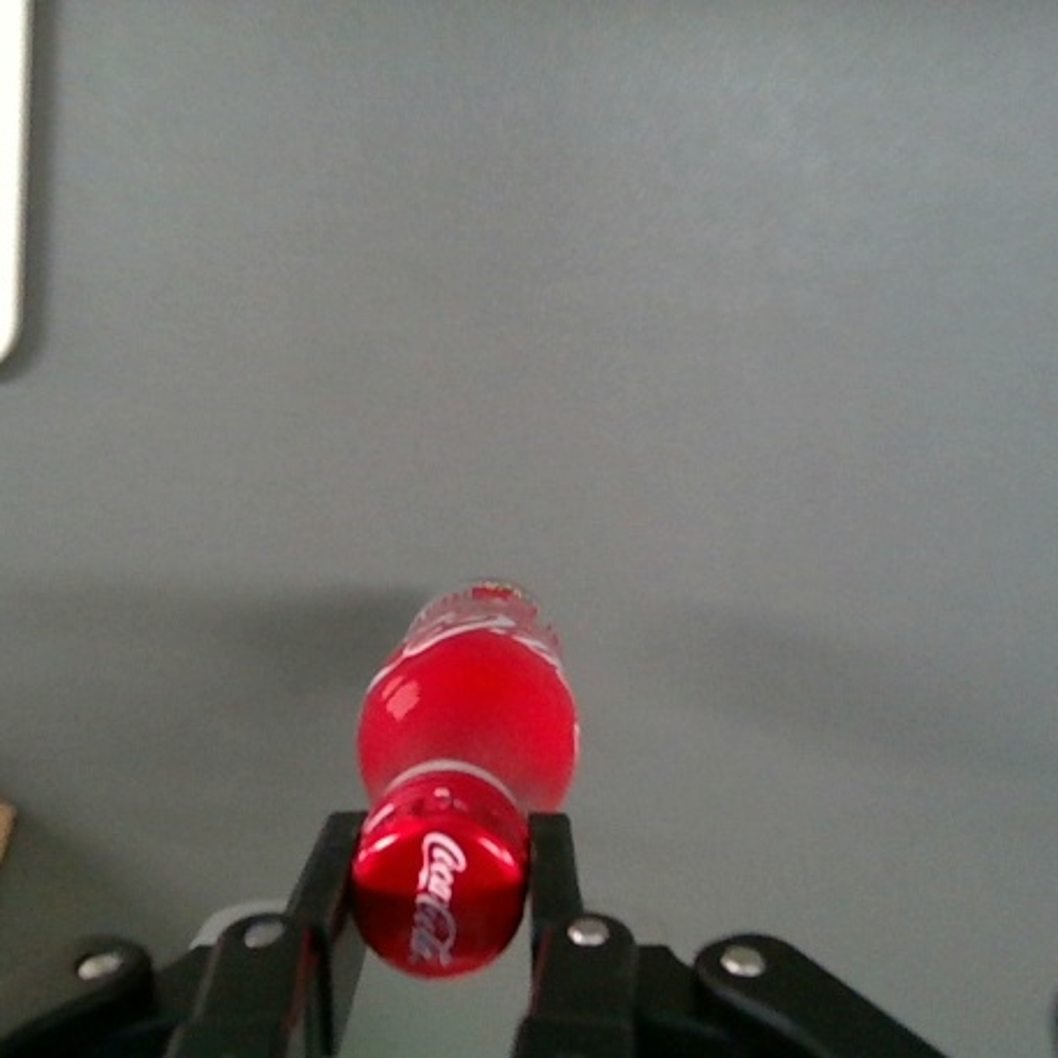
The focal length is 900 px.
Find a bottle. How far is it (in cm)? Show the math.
Location: (468, 723)
Endpoints: (362, 774), (568, 784)
Size in the image = √((568 - 362)² + (784 - 774)²) = 206 px
Physical size ≈ 4.3 cm
Depth = focal length × physical size / size in the image = 900 × 4.3 / 206 = 18.8 cm
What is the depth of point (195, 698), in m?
0.476
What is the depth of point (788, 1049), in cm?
8.7
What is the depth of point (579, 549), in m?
0.450
